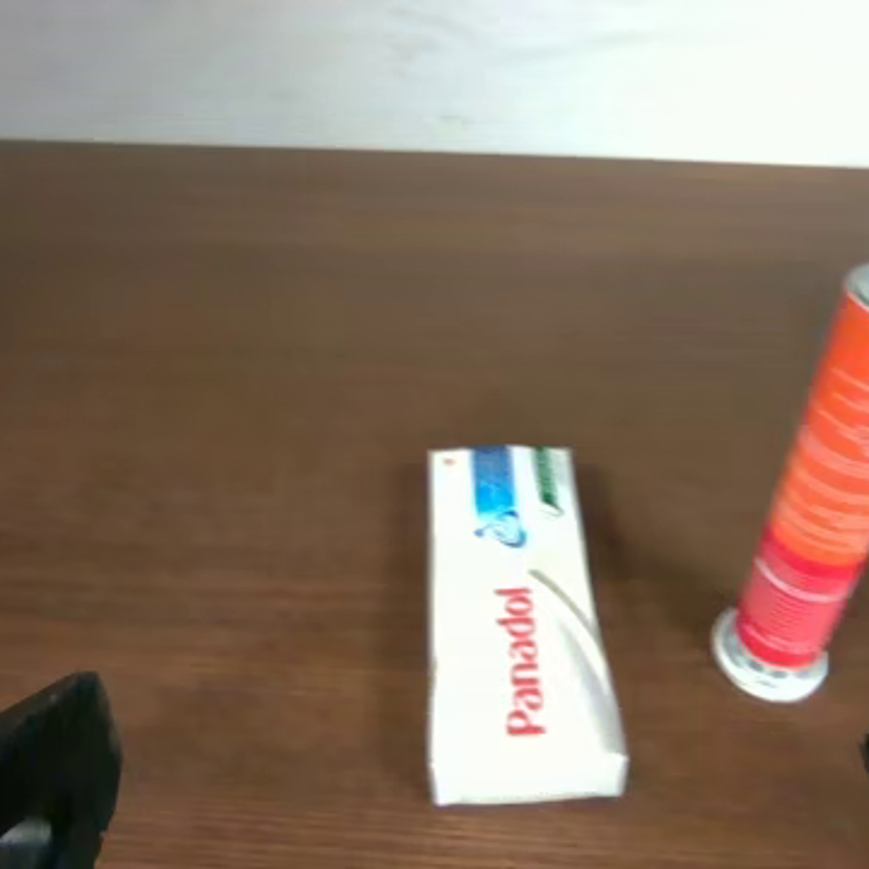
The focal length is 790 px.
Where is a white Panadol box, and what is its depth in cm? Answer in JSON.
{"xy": [525, 703], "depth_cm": 21.1}
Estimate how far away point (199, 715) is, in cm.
23.7
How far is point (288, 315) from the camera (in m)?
0.406
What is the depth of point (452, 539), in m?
0.256
